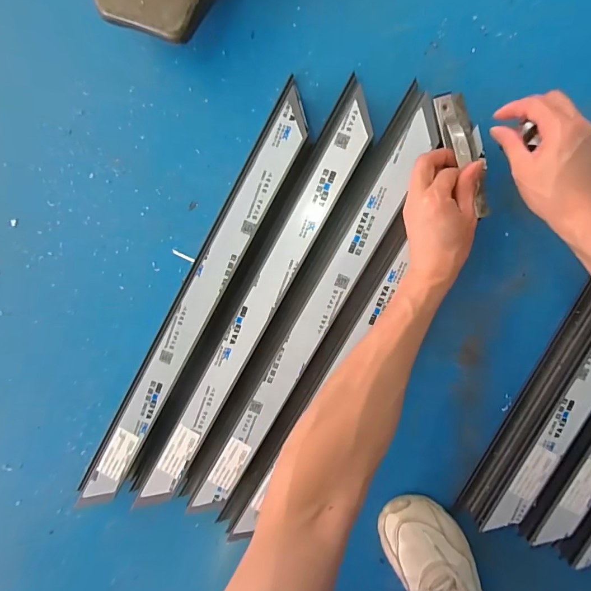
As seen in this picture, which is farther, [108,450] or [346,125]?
[108,450]

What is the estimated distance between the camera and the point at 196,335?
503 millimetres

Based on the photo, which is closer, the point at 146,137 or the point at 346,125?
the point at 346,125

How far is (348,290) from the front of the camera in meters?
0.459

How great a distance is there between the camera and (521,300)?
47.0 cm

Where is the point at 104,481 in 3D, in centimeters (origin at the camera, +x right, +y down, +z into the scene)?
(-24.5, 24.3, 56.1)

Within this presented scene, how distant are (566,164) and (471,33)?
239mm

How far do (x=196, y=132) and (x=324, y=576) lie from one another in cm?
49.2

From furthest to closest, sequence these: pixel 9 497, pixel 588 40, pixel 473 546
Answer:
pixel 9 497
pixel 473 546
pixel 588 40

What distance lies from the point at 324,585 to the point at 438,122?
43.3 centimetres

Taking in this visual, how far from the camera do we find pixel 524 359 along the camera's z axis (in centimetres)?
47.8

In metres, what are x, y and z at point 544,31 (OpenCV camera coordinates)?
(0.306, -0.326, 0.419)

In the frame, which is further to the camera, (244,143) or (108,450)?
(108,450)

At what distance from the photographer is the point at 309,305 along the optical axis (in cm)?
47.0

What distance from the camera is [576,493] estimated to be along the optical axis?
1.473ft

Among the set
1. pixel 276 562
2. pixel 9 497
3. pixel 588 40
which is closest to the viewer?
pixel 276 562

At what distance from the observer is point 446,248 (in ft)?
1.204

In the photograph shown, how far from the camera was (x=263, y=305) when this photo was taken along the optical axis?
1.577 feet

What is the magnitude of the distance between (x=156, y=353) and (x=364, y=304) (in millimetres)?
268

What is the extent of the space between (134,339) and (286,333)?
22.9 centimetres

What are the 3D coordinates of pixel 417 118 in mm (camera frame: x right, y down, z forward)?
(139, -200, 410)

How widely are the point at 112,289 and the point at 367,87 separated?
0.430 m

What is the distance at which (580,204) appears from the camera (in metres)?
0.314
